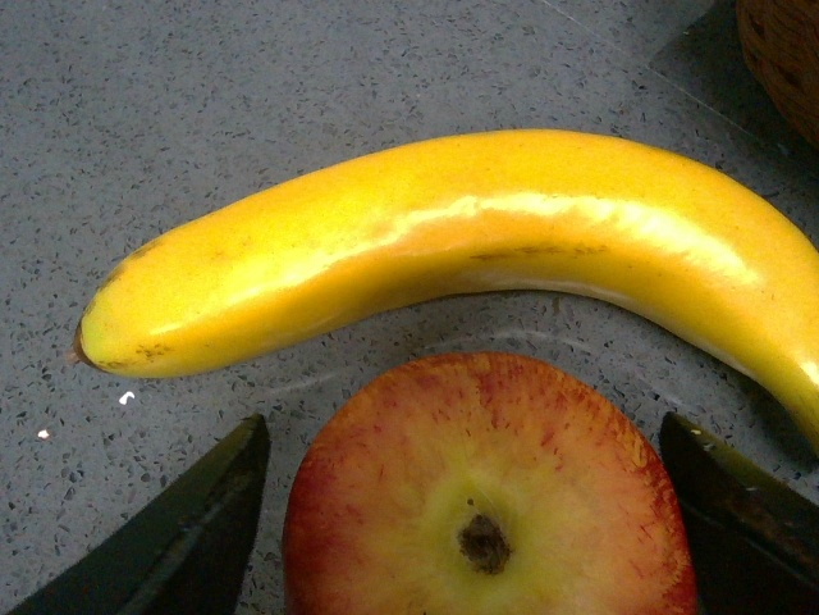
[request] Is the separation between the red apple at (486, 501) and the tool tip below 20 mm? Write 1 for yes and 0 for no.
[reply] 0
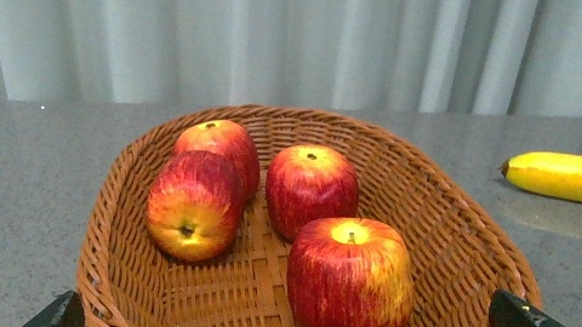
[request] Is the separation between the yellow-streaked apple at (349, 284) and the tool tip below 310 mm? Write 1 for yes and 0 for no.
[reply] 1
